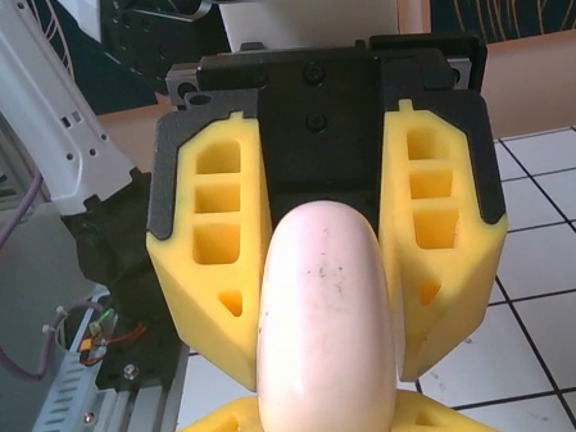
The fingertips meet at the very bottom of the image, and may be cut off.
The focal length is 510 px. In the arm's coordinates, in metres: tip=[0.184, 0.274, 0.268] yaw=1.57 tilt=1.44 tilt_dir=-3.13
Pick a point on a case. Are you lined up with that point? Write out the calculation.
Case: pixel (329, 324)
Going straight down, the gripper lands at: (326, 426)
Error right in the image ≈ 0.004 m
Error up in the image ≈ -0.003 m
Image right, in the arm's axes = (cos(yaw), sin(yaw)) = (cos(1.57), sin(1.57)) = (0.001, 1.000)
Image up, in the arm's axes = (-sin(yaw), cos(yaw)) = (-1.000, 0.001)
Move = error right × image right + error up × image up = 0.004 × (0.001, 1.000) + (-0.003) × (-1.000, 0.001) = (0.003, 0.004) m
Target = tip + move = (0.184, 0.274) + (0.003, 0.004) = (0.187, 0.278) m
Length of the move = √(0.003² + 0.004²) = 0.005 m
Lined up (within 0.02 m)? 0.005 < 0.02, so yes
